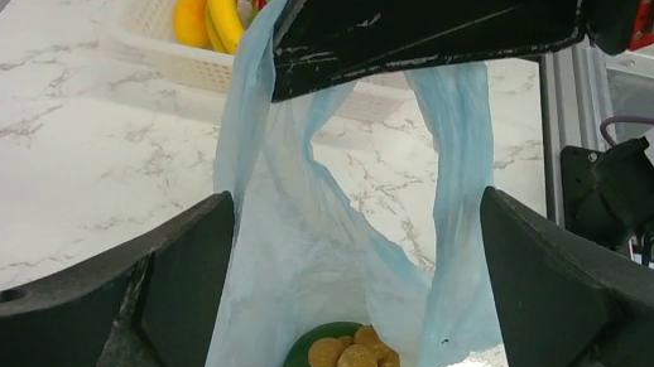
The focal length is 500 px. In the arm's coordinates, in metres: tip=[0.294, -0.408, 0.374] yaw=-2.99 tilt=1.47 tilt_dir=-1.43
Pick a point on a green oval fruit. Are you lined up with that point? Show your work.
Green oval fruit: pixel (296, 363)
Going straight down, the gripper lands at: (328, 359)
Gap right in the picture ≈ -0.024 m
Gap up in the picture ≈ 0.006 m
Picture right, in the arm's axes = (cos(yaw), sin(yaw)) = (cos(-2.99), sin(-2.99)) = (-0.989, -0.151)
Picture up, in the arm's axes = (-sin(yaw), cos(yaw)) = (0.151, -0.989)
Move = gap right * picture right + gap up * picture up = -0.024 * (-0.989, -0.151) + 0.006 * (0.151, -0.989) = (0.025, -0.002) m
Target = tip + move = (0.294, -0.408) + (0.025, -0.002) = (0.319, -0.410) m
Distance to move = sqrt(0.025^2 + (-0.002)^2) = 0.025 m
Lined up (within 0.02 m)? 0.025 >= 0.02, so no
